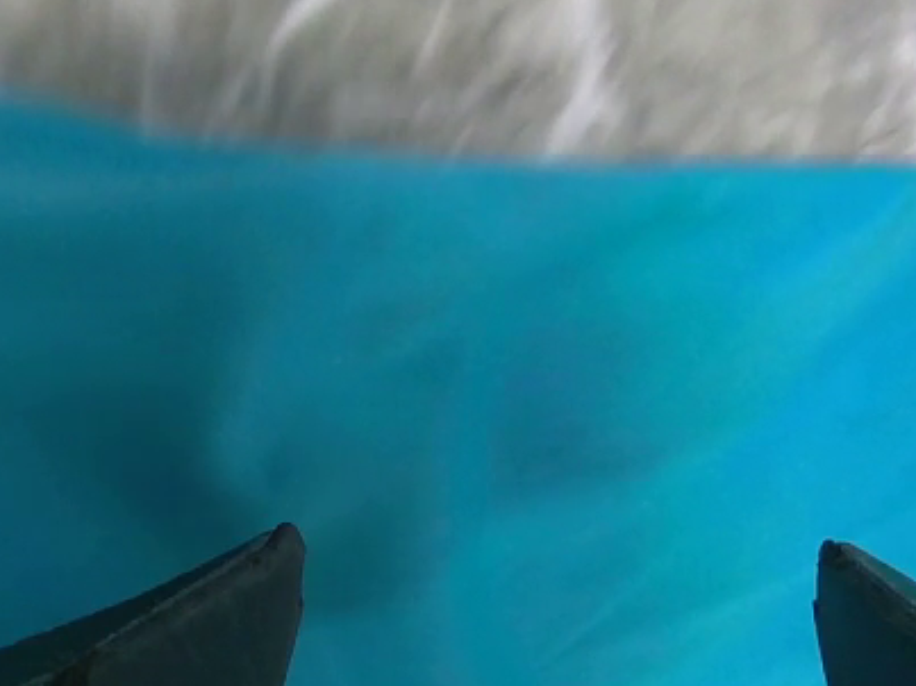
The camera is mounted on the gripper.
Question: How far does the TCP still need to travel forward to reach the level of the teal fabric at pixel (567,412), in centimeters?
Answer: 4.9 cm

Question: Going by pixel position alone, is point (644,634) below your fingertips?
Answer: yes

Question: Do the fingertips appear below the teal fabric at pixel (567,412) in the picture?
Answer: yes

